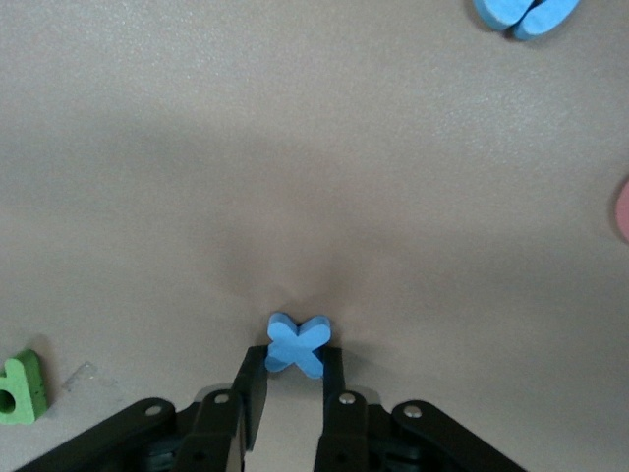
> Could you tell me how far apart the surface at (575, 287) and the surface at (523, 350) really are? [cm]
3.1
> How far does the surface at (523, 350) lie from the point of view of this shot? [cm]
14.9
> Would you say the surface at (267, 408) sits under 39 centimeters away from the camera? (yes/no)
Yes.
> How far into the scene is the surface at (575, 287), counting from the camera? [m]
0.141
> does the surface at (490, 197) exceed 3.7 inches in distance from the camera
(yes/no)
Yes.
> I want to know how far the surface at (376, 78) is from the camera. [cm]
12.9
